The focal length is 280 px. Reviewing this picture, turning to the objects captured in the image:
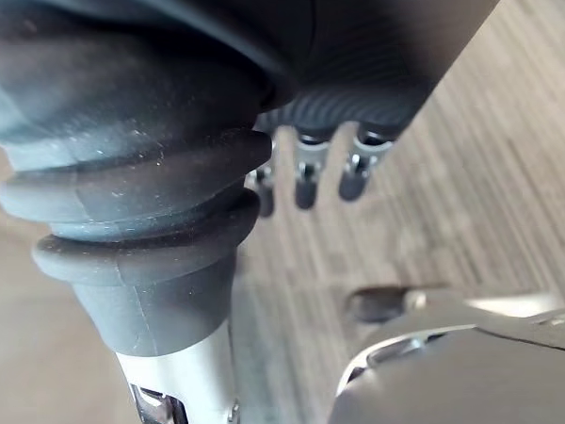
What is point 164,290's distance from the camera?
59 millimetres

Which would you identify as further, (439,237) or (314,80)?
(439,237)

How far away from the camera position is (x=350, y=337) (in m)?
0.534

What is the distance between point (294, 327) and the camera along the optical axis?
566mm

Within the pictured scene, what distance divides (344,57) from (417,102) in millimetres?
45

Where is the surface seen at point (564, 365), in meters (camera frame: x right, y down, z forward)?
(0.080, 0.043, 0.080)

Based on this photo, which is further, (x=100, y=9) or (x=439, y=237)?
(x=439, y=237)

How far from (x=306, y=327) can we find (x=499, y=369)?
1.668ft

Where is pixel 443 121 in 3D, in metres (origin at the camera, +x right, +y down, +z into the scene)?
(0.324, -0.182, 0.595)

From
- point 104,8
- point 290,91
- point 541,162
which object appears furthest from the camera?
point 541,162

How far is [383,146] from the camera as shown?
14.2cm

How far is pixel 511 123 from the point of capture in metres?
0.559

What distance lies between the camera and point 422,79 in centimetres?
8.5

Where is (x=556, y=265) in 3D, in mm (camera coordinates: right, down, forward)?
(450, 88, 479)

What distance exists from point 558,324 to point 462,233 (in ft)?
1.579

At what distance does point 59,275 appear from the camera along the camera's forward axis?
5.2cm

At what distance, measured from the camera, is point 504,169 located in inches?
21.28

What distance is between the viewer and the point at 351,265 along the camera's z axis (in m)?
0.566

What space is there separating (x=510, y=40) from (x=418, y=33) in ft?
2.480

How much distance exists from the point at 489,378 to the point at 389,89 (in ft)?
0.292

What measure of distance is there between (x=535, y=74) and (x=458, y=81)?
0.440 ft

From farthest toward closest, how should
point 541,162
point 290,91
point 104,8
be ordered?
point 541,162 > point 290,91 > point 104,8

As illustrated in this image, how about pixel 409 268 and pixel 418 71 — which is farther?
pixel 409 268
